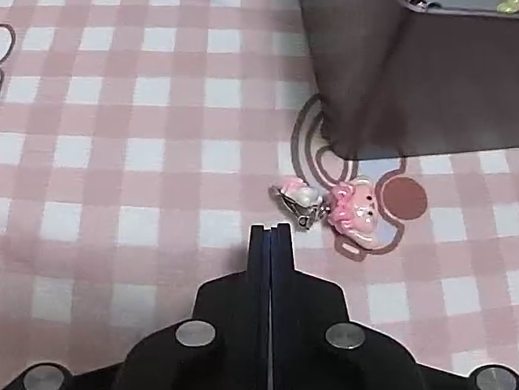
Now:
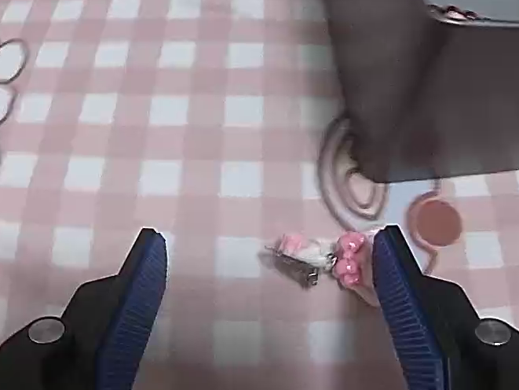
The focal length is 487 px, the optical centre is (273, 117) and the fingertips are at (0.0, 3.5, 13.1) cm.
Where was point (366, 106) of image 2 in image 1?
[337, 89]
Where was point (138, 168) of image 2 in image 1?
[124, 146]
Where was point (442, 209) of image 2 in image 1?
[409, 186]
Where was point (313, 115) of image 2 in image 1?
[288, 97]
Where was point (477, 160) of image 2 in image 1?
[442, 140]
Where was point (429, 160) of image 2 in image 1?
[396, 140]
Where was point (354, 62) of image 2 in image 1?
[326, 48]
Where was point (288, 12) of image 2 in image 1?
[264, 1]
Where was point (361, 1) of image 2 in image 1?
out of view
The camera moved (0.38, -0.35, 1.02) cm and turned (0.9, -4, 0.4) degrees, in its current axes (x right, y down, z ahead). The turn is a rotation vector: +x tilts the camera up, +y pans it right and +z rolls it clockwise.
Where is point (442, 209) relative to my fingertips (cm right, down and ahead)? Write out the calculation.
Same point in image 1: (409, 186)
Lens distortion: too large to triangulate
Estimated depth: about 14.3 cm
Right of the camera: about 5.2 cm
Down from the camera: about 2.8 cm
From the fingertips = (right, down, depth) - fingertips = (5.2, 2.8, 14.3) - (0.0, 3.5, 13.1) = (5.2, -0.7, 1.2) cm
Between the fingers? no
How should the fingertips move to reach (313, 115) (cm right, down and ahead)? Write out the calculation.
Same point in image 1: (288, 97)
Lens distortion: too large to triangulate
Estimated depth: about 16.1 cm
Right of the camera = (x - centre x) * depth / focal length = (313 - 273) * 16.1 / 487 = 1.3 cm
Down from the camera = (y - centre y) * depth / focal length = (115 - 117) * 16.1 / 487 = -0.1 cm
From the fingertips = (right, down, depth) - fingertips = (1.3, -0.1, 16.1) - (0.0, 3.5, 13.1) = (1.3, -3.6, 3.0) cm
Between the fingers? no
